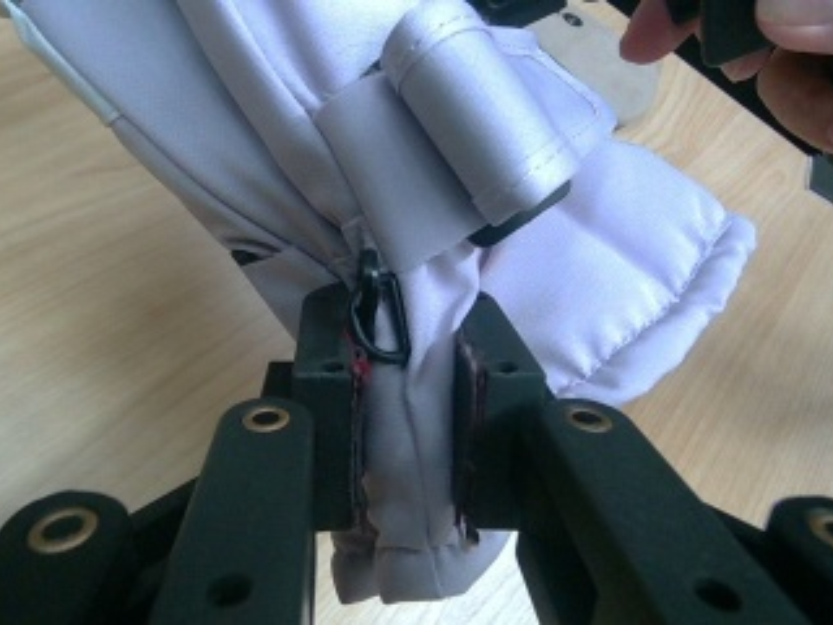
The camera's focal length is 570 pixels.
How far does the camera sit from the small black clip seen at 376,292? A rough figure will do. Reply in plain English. Measured from the camera, the small black clip seen at 376,292 is 0.09 m away.
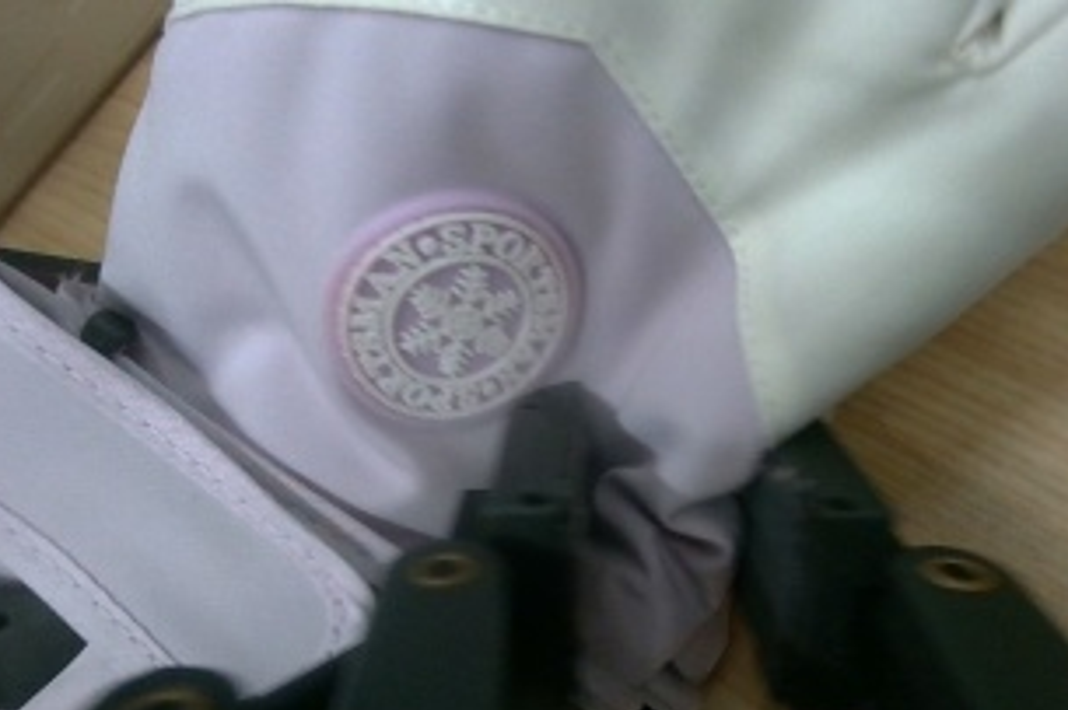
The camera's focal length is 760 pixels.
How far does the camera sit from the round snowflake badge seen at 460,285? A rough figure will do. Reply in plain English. Measured from the camera, the round snowflake badge seen at 460,285 is 0.09 m away.
